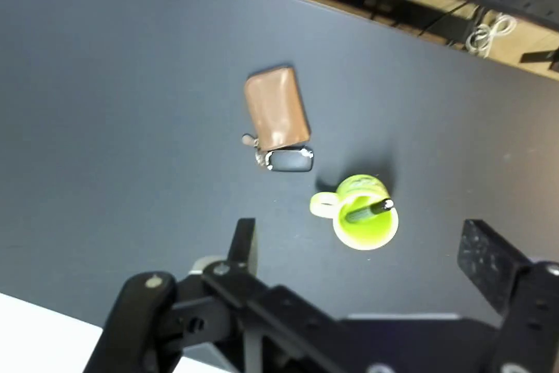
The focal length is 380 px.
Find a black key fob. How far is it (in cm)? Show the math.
Pixel: (290, 160)
Opposite edges: (263, 159), (313, 159)
Apparent size = 313 − 263 = 50 px
Physical size ≈ 7.9 cm
Distance = focal length × physical size / apparent size = 380 × 7.9 / 50 = 60.0 cm
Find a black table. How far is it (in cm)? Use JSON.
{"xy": [112, 156], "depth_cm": 64.3}
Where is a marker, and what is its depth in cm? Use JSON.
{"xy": [370, 210], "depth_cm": 52.5}
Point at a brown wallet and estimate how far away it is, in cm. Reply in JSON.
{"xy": [277, 105], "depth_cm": 56.2}
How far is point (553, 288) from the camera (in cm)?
10.3
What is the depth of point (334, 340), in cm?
7.8
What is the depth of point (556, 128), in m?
0.553
